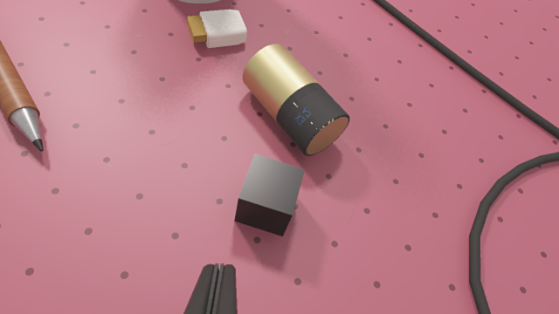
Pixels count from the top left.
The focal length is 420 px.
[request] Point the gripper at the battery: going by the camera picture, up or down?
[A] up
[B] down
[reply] [A] up
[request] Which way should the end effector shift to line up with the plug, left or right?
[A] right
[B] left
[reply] [B] left
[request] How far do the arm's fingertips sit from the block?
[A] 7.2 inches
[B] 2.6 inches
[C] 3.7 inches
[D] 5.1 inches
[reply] [B] 2.6 inches
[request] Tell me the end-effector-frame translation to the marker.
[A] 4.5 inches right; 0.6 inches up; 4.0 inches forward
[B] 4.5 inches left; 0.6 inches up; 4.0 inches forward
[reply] [B] 4.5 inches left; 0.6 inches up; 4.0 inches forward
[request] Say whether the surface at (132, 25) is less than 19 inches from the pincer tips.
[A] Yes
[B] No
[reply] [A] Yes
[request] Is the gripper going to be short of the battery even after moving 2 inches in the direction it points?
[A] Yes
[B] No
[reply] [A] Yes
